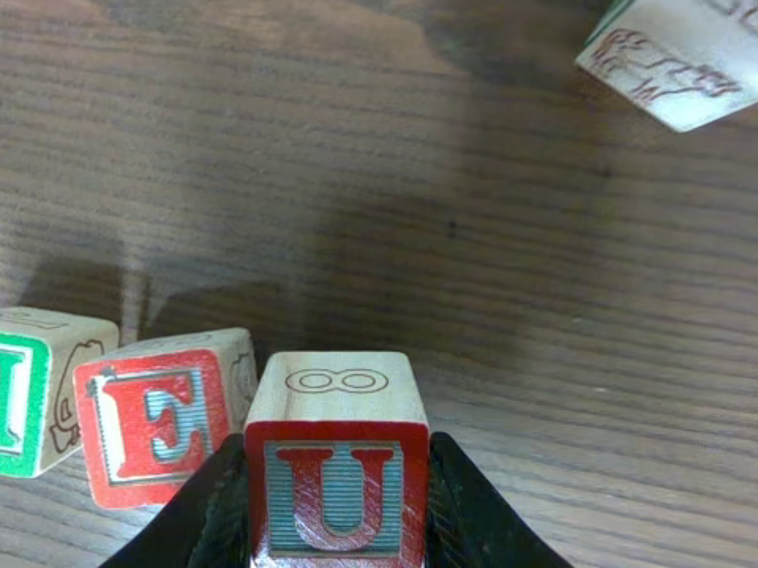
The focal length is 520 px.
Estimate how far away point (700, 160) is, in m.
0.119
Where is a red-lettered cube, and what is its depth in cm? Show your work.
Location: (335, 444)
Endpoints: (248, 459), (427, 459)
Apparent size = 427 − 248 = 179 px
Real size ≈ 2.9 cm
Depth = focal length × real size ÷ apparent size = 520 × 2.9 ÷ 179 = 8.4 cm
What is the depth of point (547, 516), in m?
0.126
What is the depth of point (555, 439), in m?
0.125
